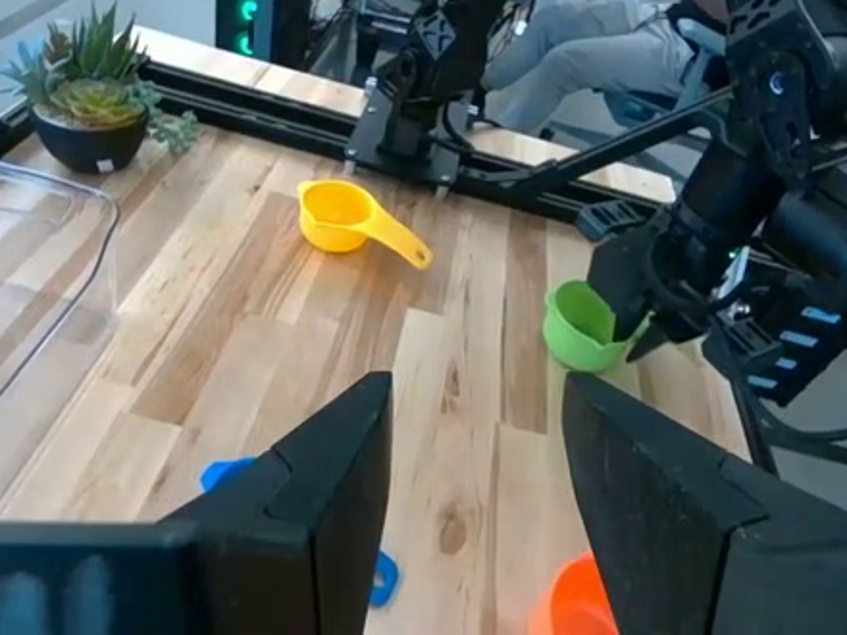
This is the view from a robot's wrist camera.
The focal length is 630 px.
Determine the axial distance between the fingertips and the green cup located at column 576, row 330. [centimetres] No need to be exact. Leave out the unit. 39
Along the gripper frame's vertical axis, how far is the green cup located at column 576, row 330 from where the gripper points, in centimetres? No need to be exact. down by 15
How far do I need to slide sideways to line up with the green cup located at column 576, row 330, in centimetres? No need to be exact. right by 11
